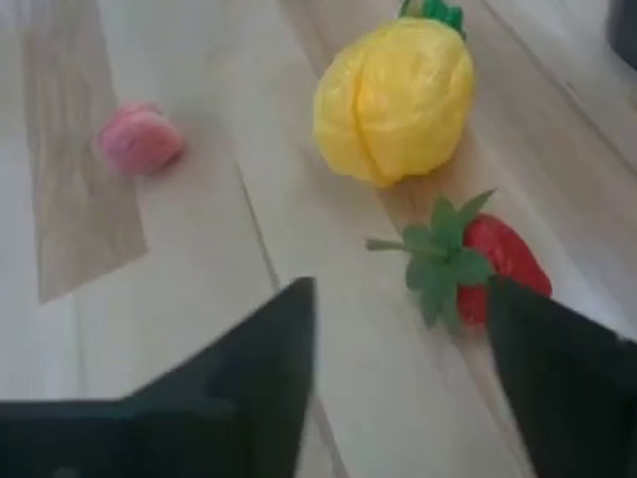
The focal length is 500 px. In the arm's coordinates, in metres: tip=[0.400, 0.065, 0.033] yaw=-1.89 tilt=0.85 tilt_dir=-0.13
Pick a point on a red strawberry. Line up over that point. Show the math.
Red strawberry: at (467, 246)
Where the gripper would land: (424, 343)
Gap right in the picture: about 0.016 m
Gap up in the picture: about 0.022 m
Picture right, in the arm's axes = (cos(yaw), sin(yaw)) = (cos(-1.89), sin(-1.89)) = (-0.314, -0.949)
Picture up, in the arm's axes = (-sin(yaw), cos(yaw)) = (0.949, -0.314)
Move = gap right * picture right + gap up * picture up = 0.016 * (-0.314, -0.949) + 0.022 * (0.949, -0.314) = (0.016, -0.022) m
Target = tip + move = (0.400, 0.065) + (0.016, -0.022) = (0.416, 0.043) m
Distance to move = sqrt(0.016^2 + (-0.022)^2) = 0.027 m
Lined up to begin with (within 0.02 m)? 0.027 >= 0.02, so no
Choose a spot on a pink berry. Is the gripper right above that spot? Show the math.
Pink berry: at (140, 139)
Where the gripper would land: (424, 343)
Gap right in the picture: about -0.100 m
Gap up in the picture: about 0.076 m
Picture right, in the arm's axes = (cos(yaw), sin(yaw)) = (cos(-1.89), sin(-1.89)) = (-0.314, -0.949)
Picture up, in the arm's axes = (-sin(yaw), cos(yaw)) = (0.949, -0.314)
Move = gap right * picture right + gap up * picture up = -0.100 * (-0.314, -0.949) + 0.076 * (0.949, -0.314) = (0.104, 0.071) m
Target = tip + move = (0.400, 0.065) + (0.104, 0.071) = (0.504, 0.136) m
Distance to move = sqrt(0.104^2 + 0.071^2) = 0.126 m
Lined up (within 0.02 m)? 0.126 >= 0.02, so no
